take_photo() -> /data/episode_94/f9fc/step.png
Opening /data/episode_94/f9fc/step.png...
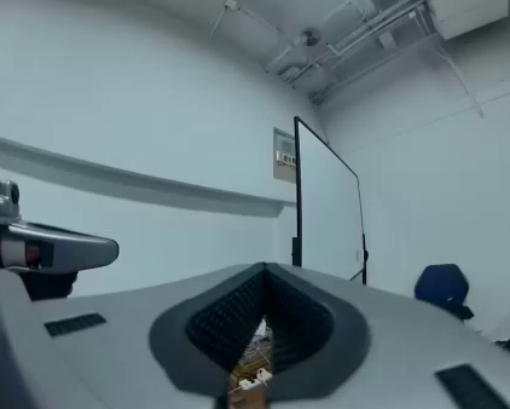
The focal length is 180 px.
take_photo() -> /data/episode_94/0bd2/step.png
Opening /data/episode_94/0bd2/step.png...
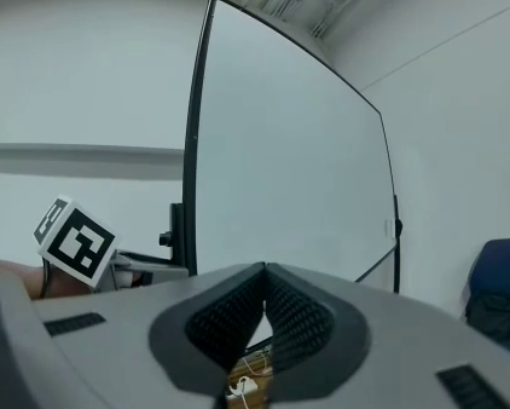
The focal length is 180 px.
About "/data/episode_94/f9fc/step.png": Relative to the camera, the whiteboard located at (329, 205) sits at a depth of 0.99 meters.
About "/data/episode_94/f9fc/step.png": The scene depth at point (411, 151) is 1.43 meters.
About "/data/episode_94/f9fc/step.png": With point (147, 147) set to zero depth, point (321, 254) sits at -0.17 meters.
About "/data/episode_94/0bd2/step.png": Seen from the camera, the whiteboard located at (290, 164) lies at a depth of 0.44 meters.
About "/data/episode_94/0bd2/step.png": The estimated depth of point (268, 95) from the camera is 0.41 meters.
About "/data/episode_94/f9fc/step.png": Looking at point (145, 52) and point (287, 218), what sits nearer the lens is point (145, 52).
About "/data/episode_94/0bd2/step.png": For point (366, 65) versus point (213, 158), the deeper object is point (366, 65).
